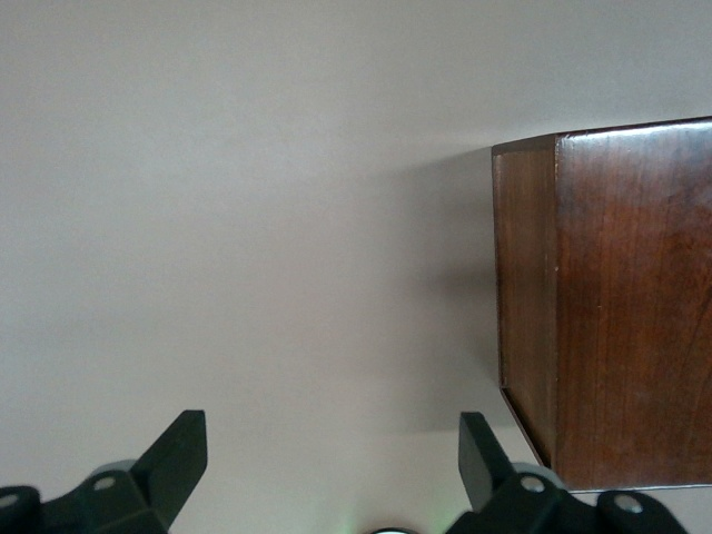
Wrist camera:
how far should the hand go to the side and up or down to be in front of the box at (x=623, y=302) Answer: About 242 millimetres right and 17 millimetres up.
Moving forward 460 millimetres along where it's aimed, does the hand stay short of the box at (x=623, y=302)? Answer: nope
